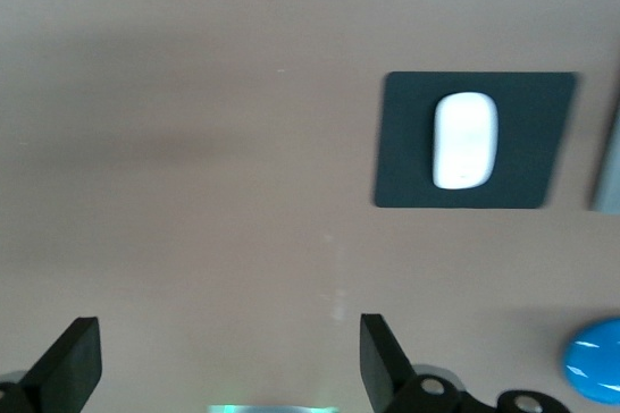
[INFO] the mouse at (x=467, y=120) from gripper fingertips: 39.1 centimetres
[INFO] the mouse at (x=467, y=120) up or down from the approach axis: up
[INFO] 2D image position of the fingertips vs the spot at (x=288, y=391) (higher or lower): higher
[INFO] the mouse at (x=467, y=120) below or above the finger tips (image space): above
